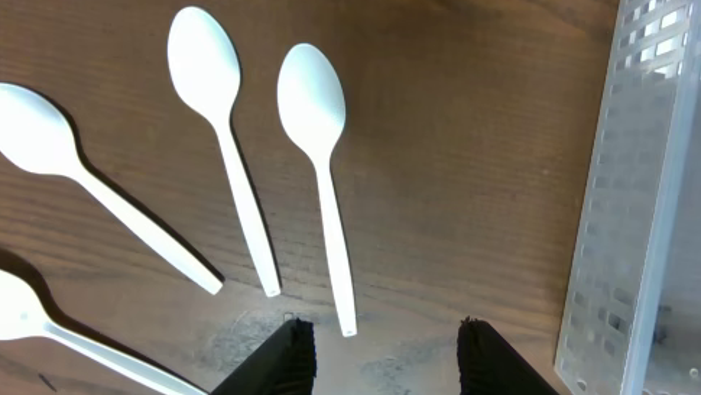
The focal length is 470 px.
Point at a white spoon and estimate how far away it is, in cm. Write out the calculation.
Position in the image: (311, 100)
Endpoints: (299, 46), (356, 331)
Apparent size = √((356 − 299)² + (331 − 46)²) = 291 px
Physical size ≈ 16.9 cm
Distance = focal length × physical size / apparent size = 470 × 16.9 / 291 = 27.3 cm
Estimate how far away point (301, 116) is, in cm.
27.0
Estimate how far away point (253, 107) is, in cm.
26.9
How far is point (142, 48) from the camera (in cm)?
26.4
